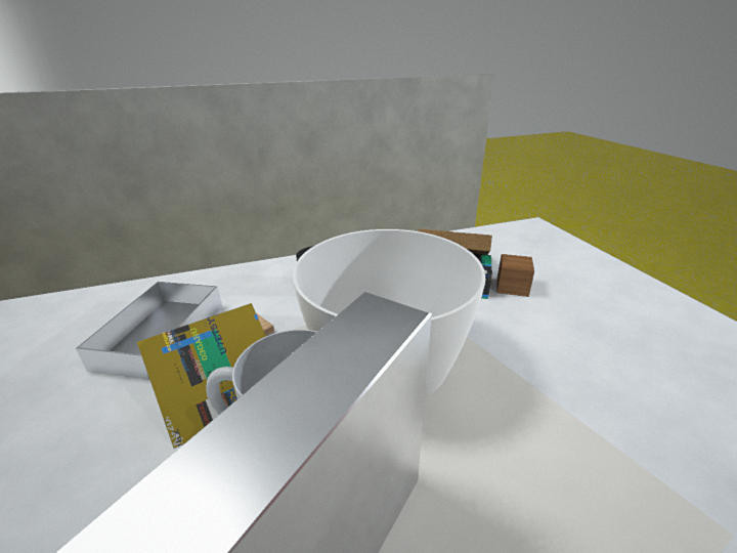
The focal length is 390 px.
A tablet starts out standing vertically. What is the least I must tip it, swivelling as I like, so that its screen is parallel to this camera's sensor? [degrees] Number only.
30
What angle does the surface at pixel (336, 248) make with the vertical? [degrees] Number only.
5
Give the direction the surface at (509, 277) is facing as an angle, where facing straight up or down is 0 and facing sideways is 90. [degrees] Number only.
90
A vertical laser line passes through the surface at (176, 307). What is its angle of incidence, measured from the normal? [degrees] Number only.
1
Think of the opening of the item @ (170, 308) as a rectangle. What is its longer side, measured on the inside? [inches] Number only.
5.1
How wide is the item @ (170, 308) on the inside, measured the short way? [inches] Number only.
3.2
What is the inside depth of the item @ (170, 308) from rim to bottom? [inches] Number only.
1.2
